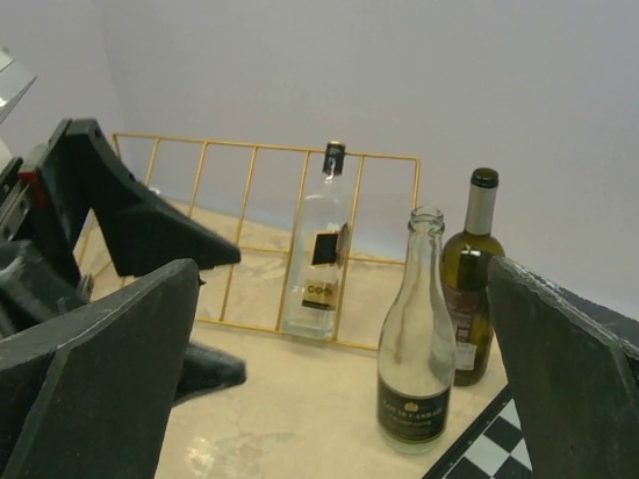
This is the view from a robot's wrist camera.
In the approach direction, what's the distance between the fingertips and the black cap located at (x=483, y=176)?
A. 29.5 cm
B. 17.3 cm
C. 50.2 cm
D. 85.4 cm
A
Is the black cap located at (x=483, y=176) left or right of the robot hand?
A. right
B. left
A
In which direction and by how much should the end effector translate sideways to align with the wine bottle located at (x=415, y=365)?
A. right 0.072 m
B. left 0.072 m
A
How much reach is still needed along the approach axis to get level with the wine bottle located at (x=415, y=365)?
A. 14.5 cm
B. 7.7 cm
A
